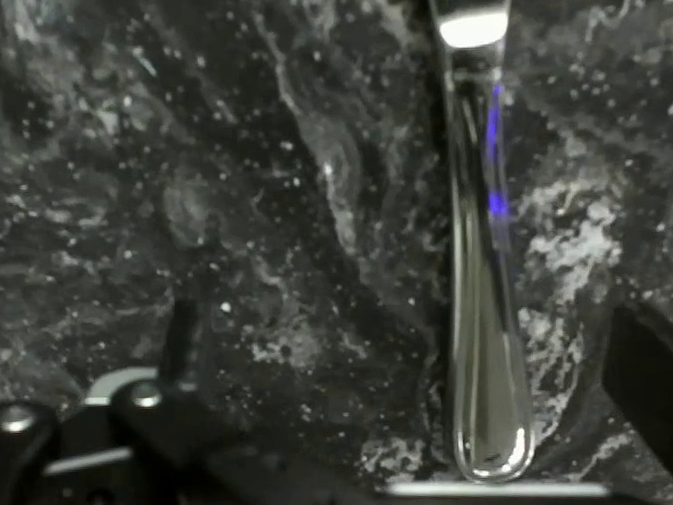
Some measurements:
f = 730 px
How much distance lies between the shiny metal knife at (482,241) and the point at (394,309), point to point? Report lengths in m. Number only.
0.026
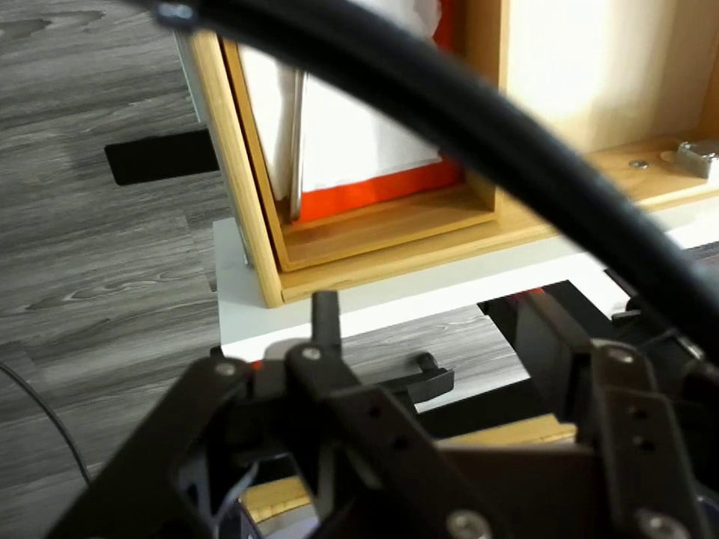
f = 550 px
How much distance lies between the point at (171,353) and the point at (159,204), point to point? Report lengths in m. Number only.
0.399
